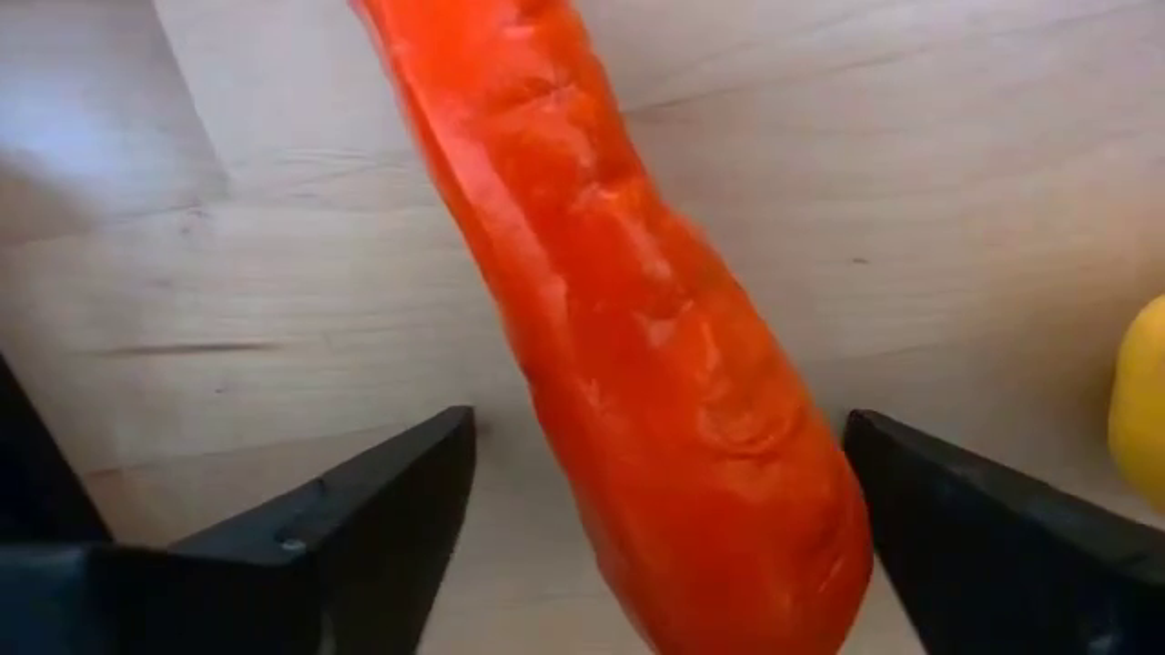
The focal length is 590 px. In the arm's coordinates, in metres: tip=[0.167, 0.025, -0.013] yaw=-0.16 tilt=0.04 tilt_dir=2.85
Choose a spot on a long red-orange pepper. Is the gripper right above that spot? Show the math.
Long red-orange pepper: pixel (718, 497)
Going straight down, the gripper lands at: (642, 436)
Error right in the image ≈ 0.007 m
Error up in the image ≈ 0.011 m (measured in the arm's xy plane; from this camera angle, the point appears below the landing spot)
Image right, in the arm's axes = (cos(yaw), sin(yaw)) = (cos(-0.16), sin(-0.16)) = (0.987, -0.159)
Image up, in the arm's axes = (-sin(yaw), cos(yaw)) = (0.159, 0.987)
Move = error right × image right + error up × image up = 0.007 × (0.987, -0.159) + 0.011 × (0.159, 0.987) = (0.009, 0.010) m
New position = tip + move = (0.167, 0.025) + (0.009, 0.010) = (0.176, 0.035) m
Length of the move = √(0.009² + 0.010²) = 0.013 m
Lined up (within 0.02 m)? 0.013 < 0.02, so yes
